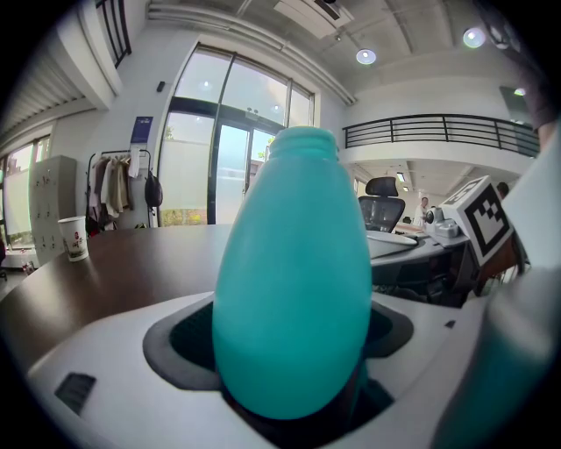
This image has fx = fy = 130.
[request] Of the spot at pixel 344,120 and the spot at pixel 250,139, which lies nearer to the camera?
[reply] spot at pixel 250,139
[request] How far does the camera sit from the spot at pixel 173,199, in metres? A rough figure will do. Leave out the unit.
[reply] 1.9
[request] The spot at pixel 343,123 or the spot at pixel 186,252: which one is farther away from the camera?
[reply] spot at pixel 343,123
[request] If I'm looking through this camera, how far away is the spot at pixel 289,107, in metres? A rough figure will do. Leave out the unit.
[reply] 2.7
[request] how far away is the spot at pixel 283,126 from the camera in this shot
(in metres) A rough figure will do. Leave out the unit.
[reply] 2.7
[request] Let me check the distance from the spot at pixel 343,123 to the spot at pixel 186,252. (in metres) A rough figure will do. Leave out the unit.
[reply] 5.2
